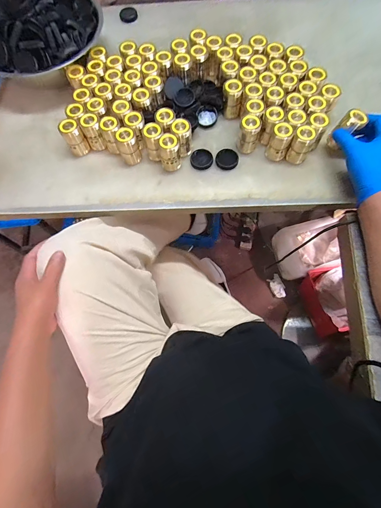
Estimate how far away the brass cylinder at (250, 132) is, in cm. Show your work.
Endpoints: (252, 114), (247, 154)
True size ~ 7.8 cm
Size in pixels = sqrt((252 - 247)**2 + (154 - 114)**2) = 40 px
Focal length ~ 270 px
Distance from the camera = focal length * true size / size in pixels = 270 * 7.8 / 40 = 52.6 cm
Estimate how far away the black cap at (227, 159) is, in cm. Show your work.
Endpoints: (215, 159), (238, 159)
True size ~ 4.7 cm
Size in pixels = 238 - 215 = 23 px
Distance from the camera = focal length * true size / size in pixels = 270 * 4.7 / 23 = 55.2 cm
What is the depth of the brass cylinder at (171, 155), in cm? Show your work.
Endpoints: (167, 132), (171, 172)
True size ~ 7.5 cm
Size in pixels = sqrt((171 - 167)**2 + (172 - 132)**2) = 40 px
Distance from the camera = focal length * true size / size in pixels = 270 * 7.5 / 40 = 50.6 cm
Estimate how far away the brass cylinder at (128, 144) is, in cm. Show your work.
Endpoints: (122, 127), (134, 165)
True size ~ 7.7 cm
Size in pixels = sqrt((134 - 122)**2 + (165 - 127)**2) = 40 px
Distance from the camera = focal length * true size / size in pixels = 270 * 7.7 / 40 = 52.0 cm
